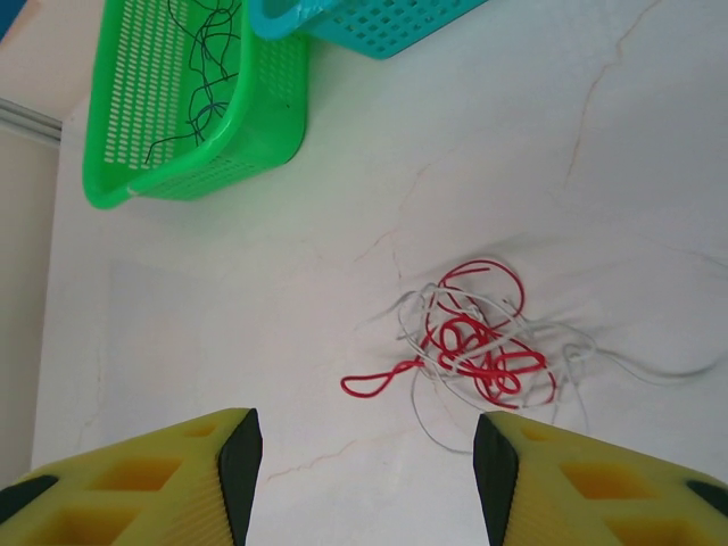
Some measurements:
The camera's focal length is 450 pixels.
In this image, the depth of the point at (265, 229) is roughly 41.7 cm.
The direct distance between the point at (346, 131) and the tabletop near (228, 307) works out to 20.0 cm.
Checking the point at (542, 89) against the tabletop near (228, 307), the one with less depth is the point at (542, 89).
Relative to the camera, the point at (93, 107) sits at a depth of 47.1 cm.
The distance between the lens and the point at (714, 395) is 20.4 cm.
